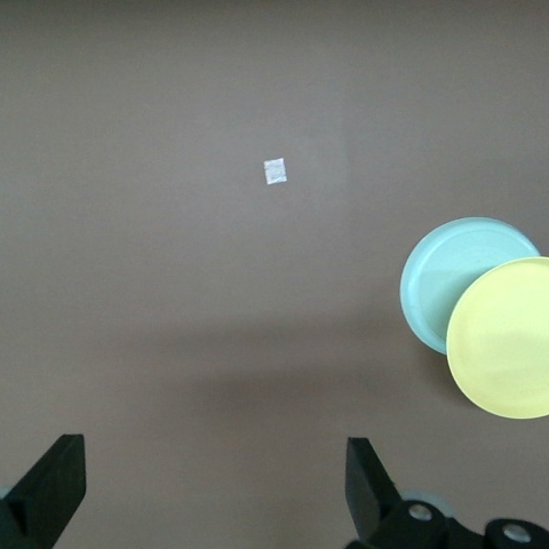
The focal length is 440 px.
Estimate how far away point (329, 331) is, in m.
0.574
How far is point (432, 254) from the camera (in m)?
0.533
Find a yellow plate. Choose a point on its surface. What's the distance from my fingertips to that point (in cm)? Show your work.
Where the fingertips would meet: at (217, 447), depth ≈ 16.4 cm
Yellow plate: at (527, 331), depth ≈ 49.0 cm
Ahead = object depth − fingertip depth = 49.0 − 16.4 = 32.6 cm
Right of the fingertips ≈ 32.6 cm
Down from the fingertips ≈ -0.5 cm
Straight-line distance = √(ahead² + right² + down²) = √(32.6² + 32.6² + (-0.5)²) = 46.1 cm
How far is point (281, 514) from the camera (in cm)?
60.6
